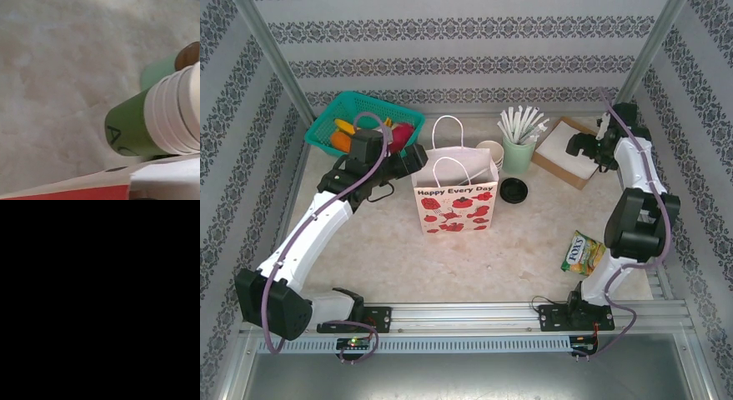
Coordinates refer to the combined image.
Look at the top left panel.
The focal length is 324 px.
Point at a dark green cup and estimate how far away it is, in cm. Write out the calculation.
Position in the image: (129, 132)
Endpoints: (124, 101), (139, 156)
Size in pixels = √((139 - 124)² + (156 - 101)²) = 57 px
Physical size ≈ 6.6 cm
Distance = focal length × physical size / size in pixels = 324 × 6.6 / 57 = 37.5 cm
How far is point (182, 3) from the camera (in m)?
0.60
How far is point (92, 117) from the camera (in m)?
0.42
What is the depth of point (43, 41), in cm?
41.1
